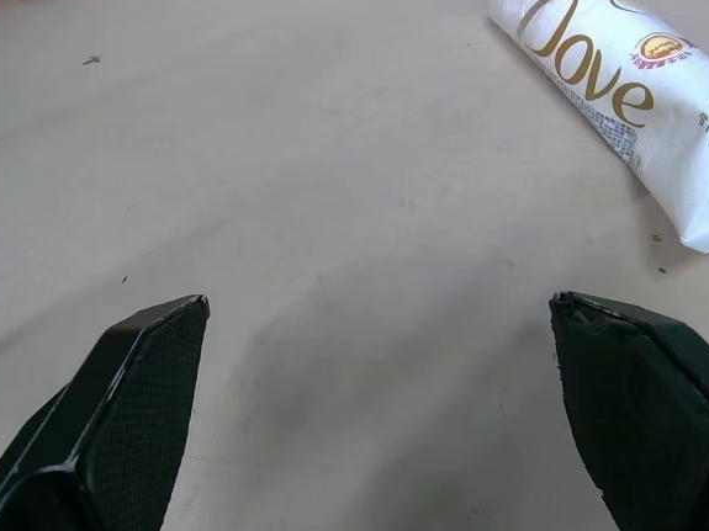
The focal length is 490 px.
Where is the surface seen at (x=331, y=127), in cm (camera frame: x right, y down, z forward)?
(-0.9, -5.1, 18.1)

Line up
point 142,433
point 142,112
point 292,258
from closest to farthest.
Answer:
point 142,433, point 292,258, point 142,112

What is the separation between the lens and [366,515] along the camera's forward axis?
10.1 cm

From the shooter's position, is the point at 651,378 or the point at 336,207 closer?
the point at 651,378

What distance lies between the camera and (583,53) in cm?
16.4

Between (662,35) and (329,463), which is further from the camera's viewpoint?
(662,35)

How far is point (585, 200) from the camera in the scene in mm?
154

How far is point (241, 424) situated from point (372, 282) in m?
0.052

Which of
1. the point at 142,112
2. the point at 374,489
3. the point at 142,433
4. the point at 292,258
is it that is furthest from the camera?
the point at 142,112

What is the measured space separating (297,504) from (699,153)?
0.134m

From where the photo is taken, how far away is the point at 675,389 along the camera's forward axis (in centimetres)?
6.5

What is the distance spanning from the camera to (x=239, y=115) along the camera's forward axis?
191 millimetres

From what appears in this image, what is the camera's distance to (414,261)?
0.464 feet

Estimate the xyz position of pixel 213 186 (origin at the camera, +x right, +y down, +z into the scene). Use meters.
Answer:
(-0.049, -0.028, 0.168)

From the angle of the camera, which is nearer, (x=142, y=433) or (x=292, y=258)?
(x=142, y=433)

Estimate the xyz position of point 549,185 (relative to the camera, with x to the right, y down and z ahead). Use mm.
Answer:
(62, -26, 158)

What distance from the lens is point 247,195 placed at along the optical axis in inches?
6.47

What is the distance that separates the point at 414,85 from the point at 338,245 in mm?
84

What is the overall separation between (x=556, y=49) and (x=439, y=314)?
0.362 ft

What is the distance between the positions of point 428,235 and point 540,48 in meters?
0.090

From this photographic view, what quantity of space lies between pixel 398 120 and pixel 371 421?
11.3cm

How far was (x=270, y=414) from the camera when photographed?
0.117 metres

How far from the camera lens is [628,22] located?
157 mm
